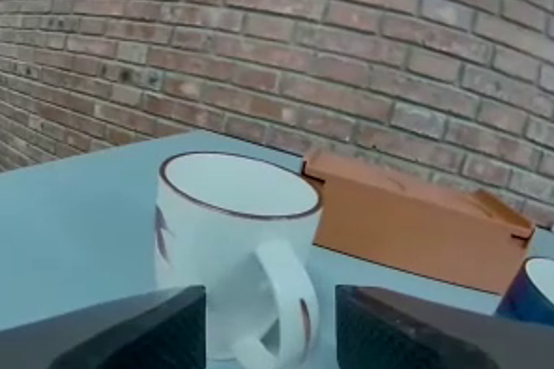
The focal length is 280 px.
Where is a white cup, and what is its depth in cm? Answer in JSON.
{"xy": [234, 221], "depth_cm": 10.6}
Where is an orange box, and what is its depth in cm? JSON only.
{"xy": [392, 218], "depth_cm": 24.3}
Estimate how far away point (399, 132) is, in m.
0.553
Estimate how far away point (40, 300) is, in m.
0.126
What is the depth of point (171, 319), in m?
0.073
